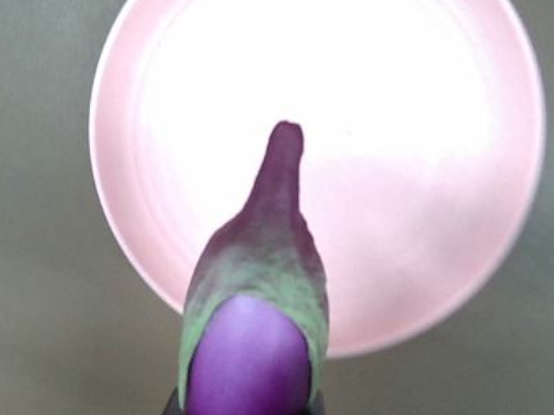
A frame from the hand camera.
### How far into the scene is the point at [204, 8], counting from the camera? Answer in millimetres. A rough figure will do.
246 millimetres

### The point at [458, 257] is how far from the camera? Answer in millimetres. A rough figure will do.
251 millimetres

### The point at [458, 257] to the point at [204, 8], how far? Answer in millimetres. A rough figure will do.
166 millimetres

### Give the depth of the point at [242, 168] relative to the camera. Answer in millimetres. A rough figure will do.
258 millimetres

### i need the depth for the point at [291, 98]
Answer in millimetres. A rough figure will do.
253 millimetres

